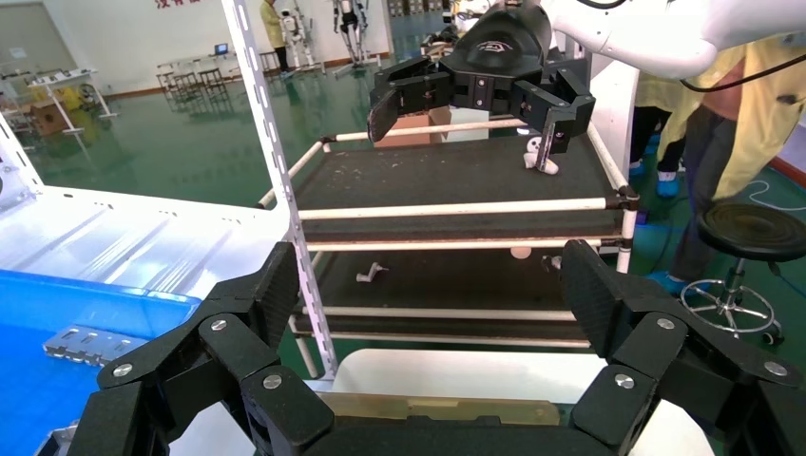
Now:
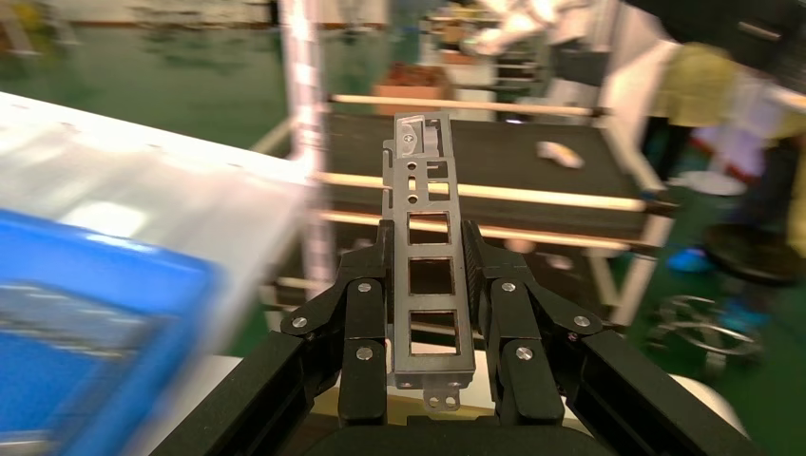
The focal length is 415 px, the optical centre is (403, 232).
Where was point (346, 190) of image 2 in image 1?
[346, 222]
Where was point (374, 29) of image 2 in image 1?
[380, 59]
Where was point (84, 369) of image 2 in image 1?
hidden
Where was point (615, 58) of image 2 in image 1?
[591, 64]
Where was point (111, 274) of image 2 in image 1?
[131, 312]
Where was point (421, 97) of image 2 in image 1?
[415, 126]
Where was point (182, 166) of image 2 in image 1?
[187, 225]
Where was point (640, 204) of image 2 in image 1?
[608, 202]
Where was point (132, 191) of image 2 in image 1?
[149, 250]
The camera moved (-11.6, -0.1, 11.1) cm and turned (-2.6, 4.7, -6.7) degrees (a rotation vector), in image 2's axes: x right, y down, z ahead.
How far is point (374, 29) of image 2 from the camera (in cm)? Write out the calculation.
Same point in image 1: (380, 59)
Lens distortion: small
Without the rotation = (380, 59) rotated by (2.6, -4.7, 6.7) degrees = (367, 32)
Parallax in x = 367 - 374 = -7 px, too small to triangulate
Depth by eye ≈ 518.6 cm
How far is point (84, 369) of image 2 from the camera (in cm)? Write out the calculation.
Same point in image 1: hidden, so can't triangulate
Depth by eye ≈ 26.2 cm
